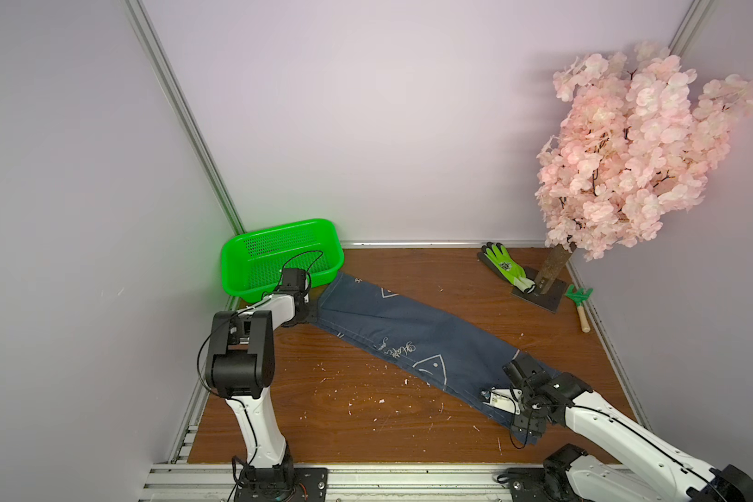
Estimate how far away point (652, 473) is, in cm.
45.4
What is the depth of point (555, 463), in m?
0.659
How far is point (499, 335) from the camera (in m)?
0.994
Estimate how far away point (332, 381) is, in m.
0.912
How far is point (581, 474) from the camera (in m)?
0.609
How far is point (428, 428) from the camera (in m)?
0.826
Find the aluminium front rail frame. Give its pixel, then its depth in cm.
(360, 497), 74.3 cm
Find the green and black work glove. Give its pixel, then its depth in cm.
(515, 275), 111.8 cm
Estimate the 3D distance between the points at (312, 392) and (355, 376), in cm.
11.9
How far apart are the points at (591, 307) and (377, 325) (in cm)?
71.7
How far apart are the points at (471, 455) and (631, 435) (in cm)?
39.2
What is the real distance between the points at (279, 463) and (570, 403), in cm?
54.1
